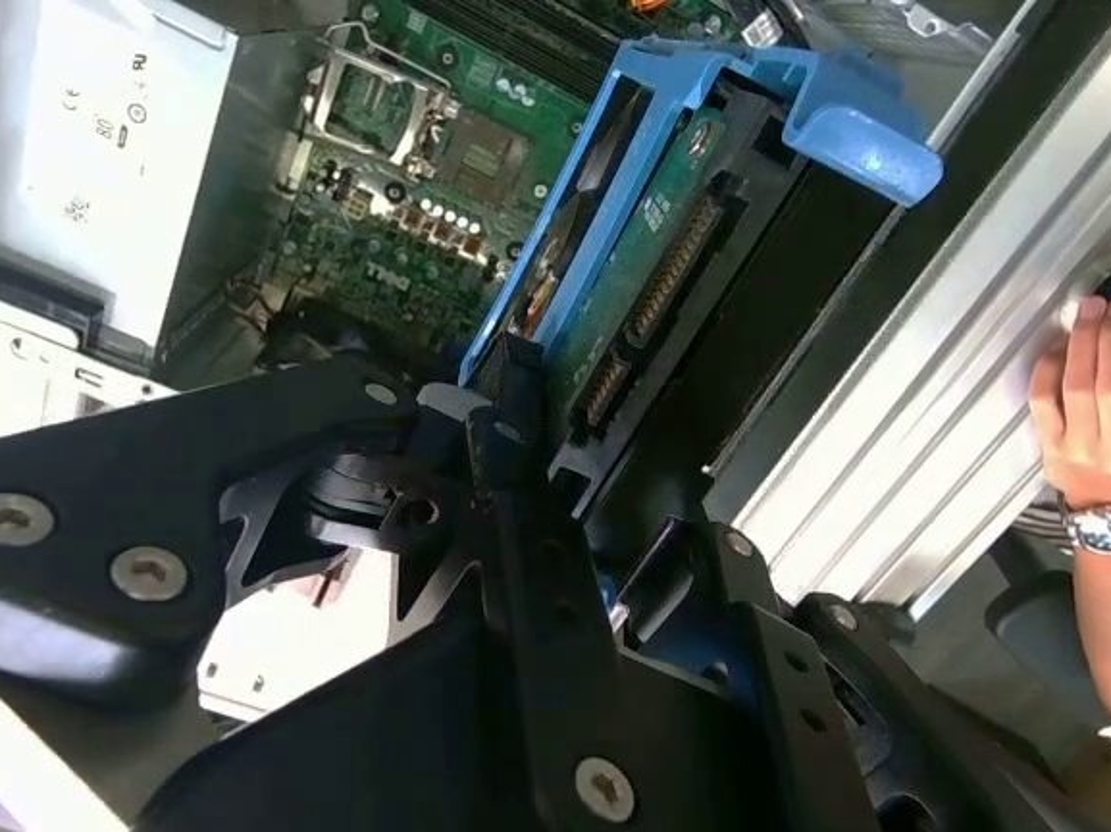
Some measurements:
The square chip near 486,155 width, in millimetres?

I'd estimate 41 mm.

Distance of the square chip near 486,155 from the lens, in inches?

16.2 in, roughly.

